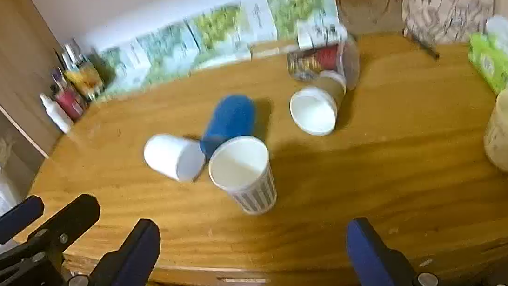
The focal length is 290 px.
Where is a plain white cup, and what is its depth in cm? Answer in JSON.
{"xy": [174, 157], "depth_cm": 40.4}
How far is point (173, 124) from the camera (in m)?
0.548
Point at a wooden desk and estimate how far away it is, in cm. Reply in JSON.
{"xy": [390, 170], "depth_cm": 35.0}
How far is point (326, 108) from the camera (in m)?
0.392
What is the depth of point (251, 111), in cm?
44.9
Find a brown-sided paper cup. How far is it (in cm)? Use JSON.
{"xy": [317, 105], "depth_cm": 39.8}
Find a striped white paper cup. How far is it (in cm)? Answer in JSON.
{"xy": [245, 173], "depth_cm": 33.6}
